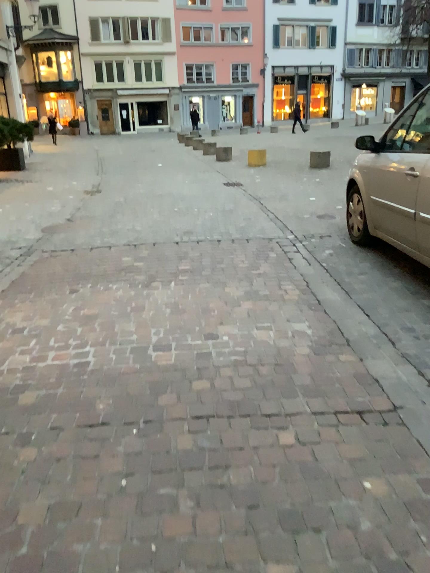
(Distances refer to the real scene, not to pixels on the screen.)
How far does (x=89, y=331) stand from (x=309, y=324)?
1457 millimetres

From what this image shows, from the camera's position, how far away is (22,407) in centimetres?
234

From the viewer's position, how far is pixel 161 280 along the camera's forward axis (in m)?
4.16

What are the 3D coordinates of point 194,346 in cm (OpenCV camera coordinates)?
(-12, 40, 287)

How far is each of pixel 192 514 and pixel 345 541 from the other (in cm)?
50

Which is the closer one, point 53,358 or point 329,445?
point 329,445

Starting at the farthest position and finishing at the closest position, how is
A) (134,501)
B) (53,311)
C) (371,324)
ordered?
(53,311) > (371,324) > (134,501)

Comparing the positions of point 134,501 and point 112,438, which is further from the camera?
point 112,438

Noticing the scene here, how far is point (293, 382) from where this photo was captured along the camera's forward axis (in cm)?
244

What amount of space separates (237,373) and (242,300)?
44.7 inches

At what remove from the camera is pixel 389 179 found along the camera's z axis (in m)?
3.73

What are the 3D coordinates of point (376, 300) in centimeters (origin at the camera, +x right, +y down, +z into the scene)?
(120, 15, 352)

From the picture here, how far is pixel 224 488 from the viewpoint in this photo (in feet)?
5.72

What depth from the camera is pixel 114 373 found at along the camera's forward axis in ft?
8.48

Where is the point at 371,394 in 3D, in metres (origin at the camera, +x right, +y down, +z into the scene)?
(0.77, 0.56, 2.34)

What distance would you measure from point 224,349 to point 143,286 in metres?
1.40

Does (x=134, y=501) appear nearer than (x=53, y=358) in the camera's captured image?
Yes

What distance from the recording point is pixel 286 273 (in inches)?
165

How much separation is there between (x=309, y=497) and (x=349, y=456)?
0.97 ft

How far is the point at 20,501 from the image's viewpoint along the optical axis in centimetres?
173

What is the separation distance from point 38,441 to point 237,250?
10.3 ft

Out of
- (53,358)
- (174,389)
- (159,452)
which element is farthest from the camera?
(53,358)

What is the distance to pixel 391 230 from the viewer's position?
3.90m
